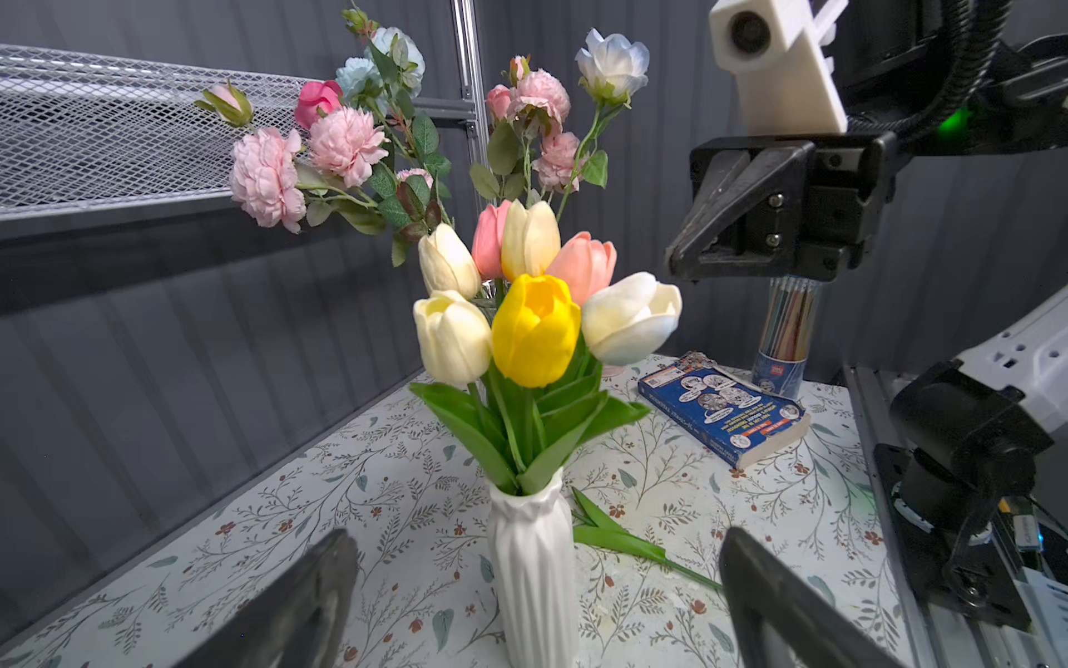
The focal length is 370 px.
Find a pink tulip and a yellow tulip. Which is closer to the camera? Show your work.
Pink tulip: at (491, 219), depth: about 23.0 cm
Yellow tulip: at (539, 316), depth: about 13.5 cm
Depths: 13.5 < 23.0
Closer to the camera: yellow tulip
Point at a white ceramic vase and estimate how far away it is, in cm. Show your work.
Position in the image: (532, 544)
Endpoints: (495, 574), (573, 567)
Span in pixels = sqrt((573 - 495)^2 + (574 - 567)^2) = 78 px
Actual span: about 5.4 cm
Depth = focal length * actual span / span in pixels = 370 * 5.4 / 78 = 25.6 cm
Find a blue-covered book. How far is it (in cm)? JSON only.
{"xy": [747, 423], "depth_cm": 49.8}
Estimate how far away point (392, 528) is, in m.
0.432
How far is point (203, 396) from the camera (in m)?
0.484
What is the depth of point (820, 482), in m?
0.438
